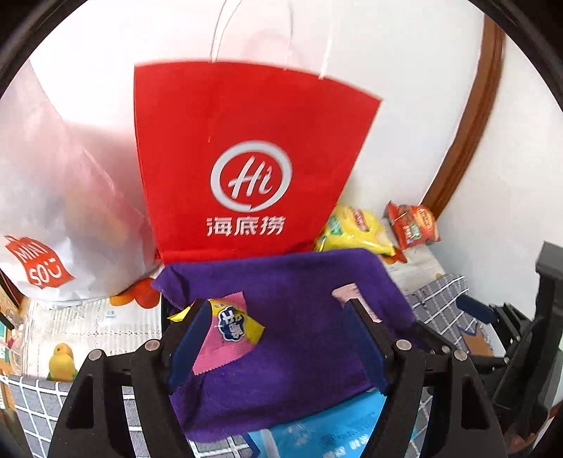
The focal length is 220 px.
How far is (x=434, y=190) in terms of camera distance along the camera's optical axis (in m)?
0.508

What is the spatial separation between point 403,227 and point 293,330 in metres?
0.363

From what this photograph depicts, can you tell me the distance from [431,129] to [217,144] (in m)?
0.502

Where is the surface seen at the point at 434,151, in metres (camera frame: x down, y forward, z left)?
(-0.247, 0.421, -0.416)

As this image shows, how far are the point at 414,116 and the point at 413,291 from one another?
36.6 cm

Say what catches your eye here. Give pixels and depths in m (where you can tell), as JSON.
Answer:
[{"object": "white plastic bag", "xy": [53, 197]}, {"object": "pink-and-yellow packet", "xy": [231, 329], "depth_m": 0.190}]

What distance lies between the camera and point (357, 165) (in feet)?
1.287

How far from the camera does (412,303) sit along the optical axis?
1.070 feet

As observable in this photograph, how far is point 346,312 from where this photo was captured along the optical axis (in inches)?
4.28

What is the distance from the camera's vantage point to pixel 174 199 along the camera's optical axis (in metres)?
0.202

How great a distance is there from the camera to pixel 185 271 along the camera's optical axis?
0.262m

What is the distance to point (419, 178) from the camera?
47.8 centimetres

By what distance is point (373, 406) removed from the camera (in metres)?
0.157

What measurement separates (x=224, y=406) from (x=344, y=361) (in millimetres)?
158

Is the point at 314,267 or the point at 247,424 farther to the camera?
the point at 314,267

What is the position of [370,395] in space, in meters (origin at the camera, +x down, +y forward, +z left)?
(0.155, 0.169, -0.096)

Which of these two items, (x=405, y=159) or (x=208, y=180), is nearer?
(x=208, y=180)
